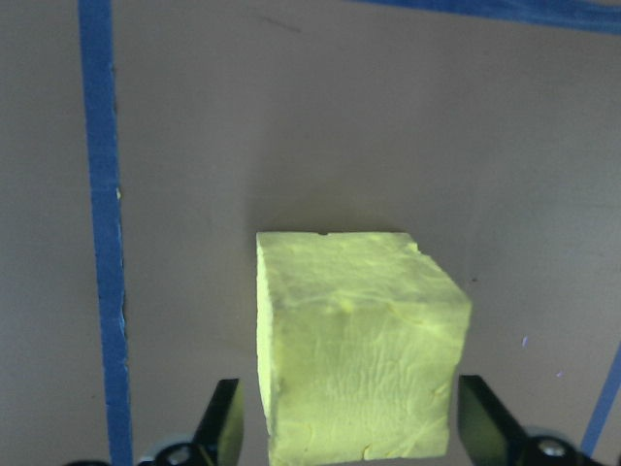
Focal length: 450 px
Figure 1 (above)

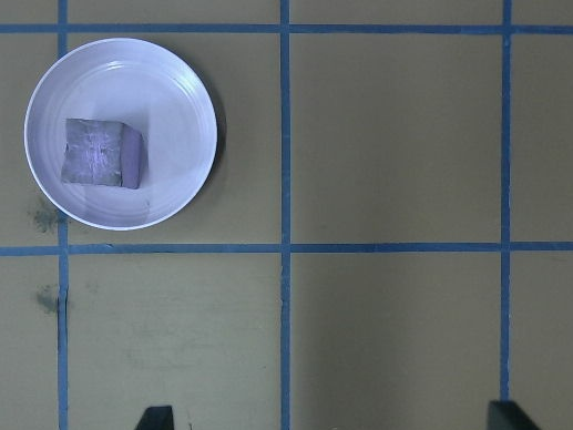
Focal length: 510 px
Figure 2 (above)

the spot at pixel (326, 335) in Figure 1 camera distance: 12.6 cm
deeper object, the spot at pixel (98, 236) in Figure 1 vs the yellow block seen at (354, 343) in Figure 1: the spot at pixel (98, 236) in Figure 1
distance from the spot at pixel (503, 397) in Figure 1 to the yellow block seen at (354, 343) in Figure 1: 14.0 cm
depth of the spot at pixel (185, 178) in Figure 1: 16.7 cm
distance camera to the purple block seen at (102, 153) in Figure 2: 49.5 cm
